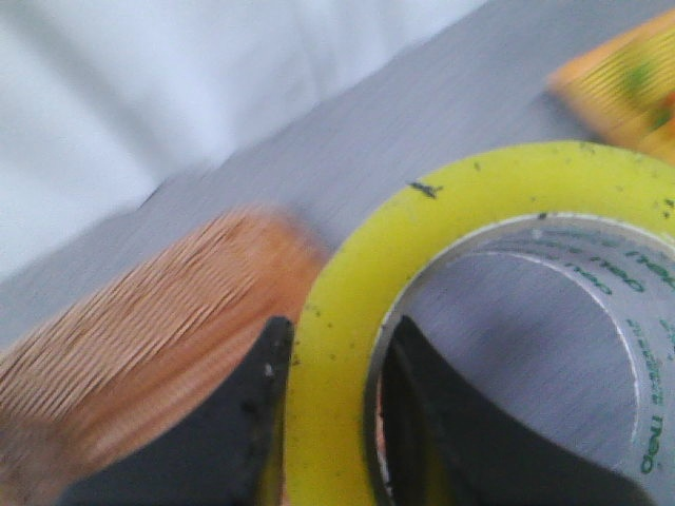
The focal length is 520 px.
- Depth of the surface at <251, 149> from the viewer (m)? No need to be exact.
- 0.44 m
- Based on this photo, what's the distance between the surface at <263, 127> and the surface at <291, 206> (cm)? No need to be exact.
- 7 cm
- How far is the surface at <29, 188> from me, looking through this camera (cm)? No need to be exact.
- 36 cm
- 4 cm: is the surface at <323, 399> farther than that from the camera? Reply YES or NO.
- YES
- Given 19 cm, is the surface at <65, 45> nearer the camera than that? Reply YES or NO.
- NO
